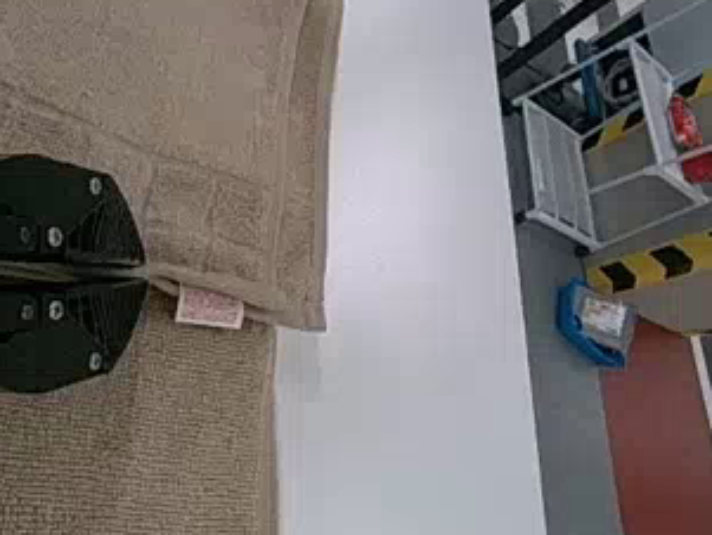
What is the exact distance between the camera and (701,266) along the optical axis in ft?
5.998

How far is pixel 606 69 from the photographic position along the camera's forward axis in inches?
93.29

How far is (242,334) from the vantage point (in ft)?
0.737

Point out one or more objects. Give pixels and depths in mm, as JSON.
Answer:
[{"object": "small label", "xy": [211, 308], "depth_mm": 209}]

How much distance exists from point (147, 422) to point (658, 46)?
2.520 m

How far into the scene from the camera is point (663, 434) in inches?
83.91

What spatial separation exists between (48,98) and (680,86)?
2353 millimetres

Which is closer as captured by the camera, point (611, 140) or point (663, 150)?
point (663, 150)

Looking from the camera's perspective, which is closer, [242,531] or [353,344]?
[242,531]

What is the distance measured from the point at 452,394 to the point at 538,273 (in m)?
1.728

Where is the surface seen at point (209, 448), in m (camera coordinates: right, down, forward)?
(-0.059, 0.073, 0.201)

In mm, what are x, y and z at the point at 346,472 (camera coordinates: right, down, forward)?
(-5, 98, 246)

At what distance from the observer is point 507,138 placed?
6.848 ft

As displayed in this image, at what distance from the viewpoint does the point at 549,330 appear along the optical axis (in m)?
1.852

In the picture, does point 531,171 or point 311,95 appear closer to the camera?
point 311,95

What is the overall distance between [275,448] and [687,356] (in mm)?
2778

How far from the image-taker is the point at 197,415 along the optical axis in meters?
0.202

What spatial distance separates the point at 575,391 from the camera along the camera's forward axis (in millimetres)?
1836
